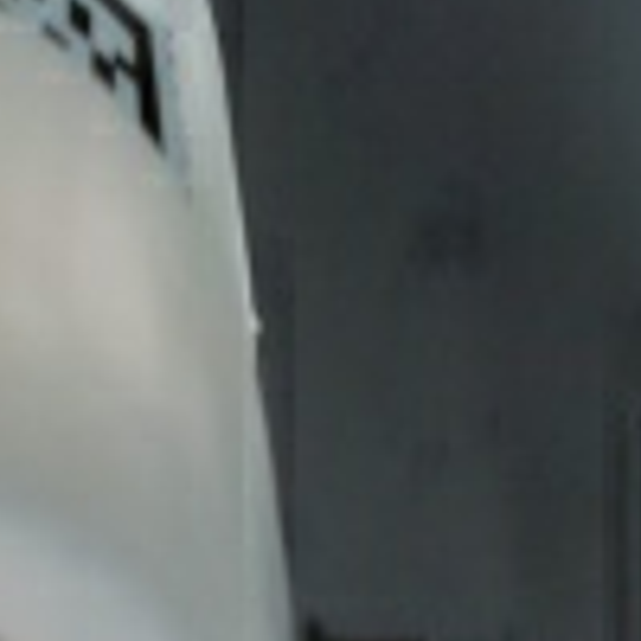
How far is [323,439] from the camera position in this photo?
0.229 metres

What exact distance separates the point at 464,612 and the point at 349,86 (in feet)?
0.253

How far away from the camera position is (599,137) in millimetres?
222

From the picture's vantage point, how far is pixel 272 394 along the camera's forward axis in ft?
0.738

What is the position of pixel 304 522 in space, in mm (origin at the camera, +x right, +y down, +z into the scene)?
(-4, 26, 233)

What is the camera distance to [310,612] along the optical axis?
0.238 metres

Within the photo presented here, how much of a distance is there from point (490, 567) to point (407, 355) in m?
0.036

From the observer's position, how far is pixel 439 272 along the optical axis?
0.224 m

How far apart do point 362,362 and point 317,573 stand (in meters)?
0.031

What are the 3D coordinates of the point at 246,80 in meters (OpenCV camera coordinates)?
(-0.015, -0.028, 0.209)

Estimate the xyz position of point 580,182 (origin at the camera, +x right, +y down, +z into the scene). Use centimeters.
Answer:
(5.5, -1.7, 22.3)

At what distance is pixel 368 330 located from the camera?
0.225 metres

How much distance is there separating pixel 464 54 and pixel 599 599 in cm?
8.2

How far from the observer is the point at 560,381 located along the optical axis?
0.233m

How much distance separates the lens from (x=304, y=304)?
22.1 cm

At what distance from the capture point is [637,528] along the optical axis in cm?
24.4
